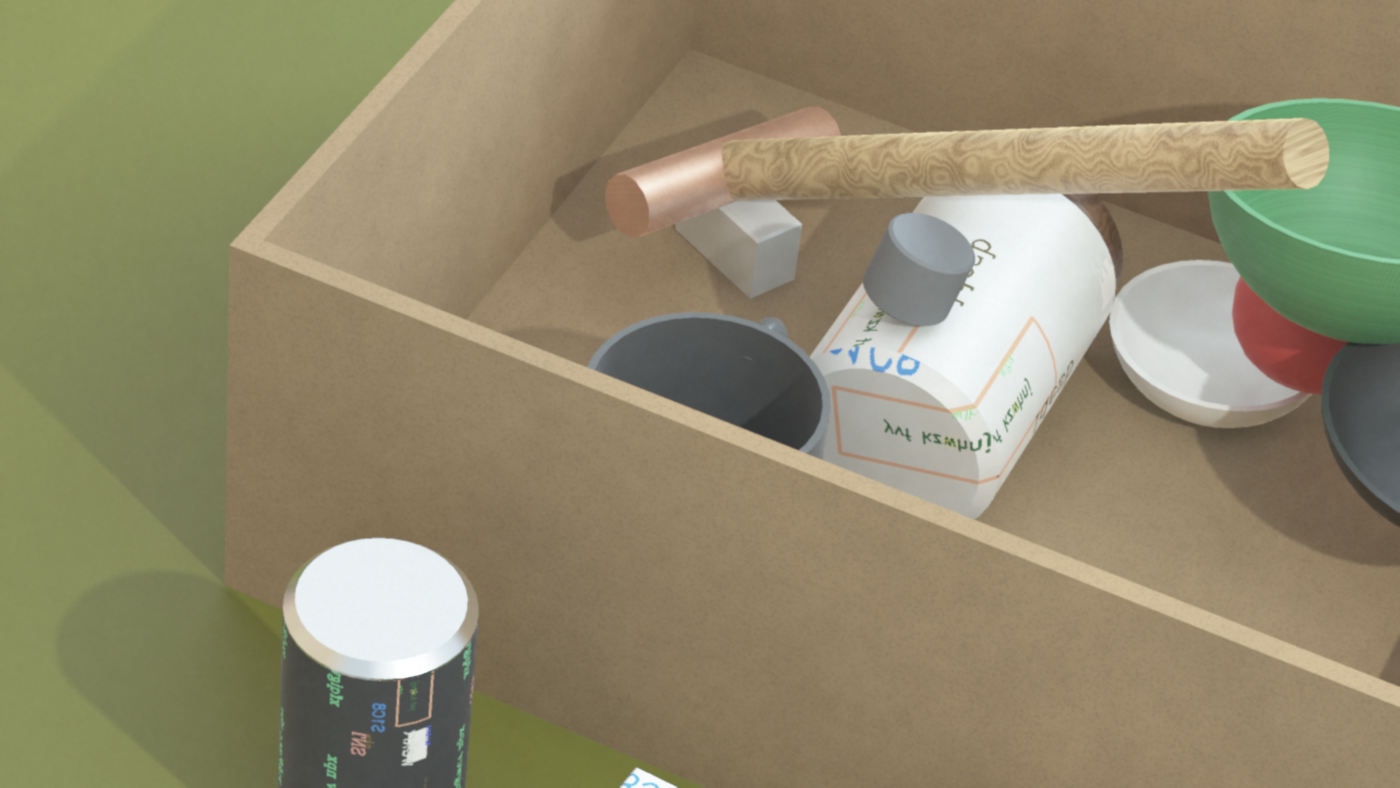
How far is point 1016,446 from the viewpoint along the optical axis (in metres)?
1.52

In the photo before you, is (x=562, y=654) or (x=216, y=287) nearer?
(x=562, y=654)

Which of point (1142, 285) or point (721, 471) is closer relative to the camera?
point (721, 471)

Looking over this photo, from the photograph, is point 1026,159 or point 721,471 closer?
point 721,471

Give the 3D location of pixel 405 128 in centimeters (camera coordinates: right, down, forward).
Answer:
(-11.0, -9.9, 147.9)

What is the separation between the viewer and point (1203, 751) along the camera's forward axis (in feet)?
4.34

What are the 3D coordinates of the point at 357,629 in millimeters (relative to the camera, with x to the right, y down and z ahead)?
(-114, 79, 1322)

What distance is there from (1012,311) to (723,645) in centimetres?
21.1

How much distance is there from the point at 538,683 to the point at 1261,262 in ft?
1.02

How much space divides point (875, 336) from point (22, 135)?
1.340 feet

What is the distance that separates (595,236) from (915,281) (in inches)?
8.71

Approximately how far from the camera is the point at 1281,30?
1621 mm

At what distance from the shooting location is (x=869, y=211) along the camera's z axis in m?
1.70

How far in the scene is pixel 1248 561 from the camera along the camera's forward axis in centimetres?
155.7

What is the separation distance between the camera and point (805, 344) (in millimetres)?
1628

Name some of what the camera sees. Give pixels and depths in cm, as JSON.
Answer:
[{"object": "hammer", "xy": [963, 164], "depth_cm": 151.4}, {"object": "block", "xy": [748, 243], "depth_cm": 162.9}]

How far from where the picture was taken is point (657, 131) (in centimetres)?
172.2

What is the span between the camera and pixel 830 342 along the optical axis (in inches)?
59.76
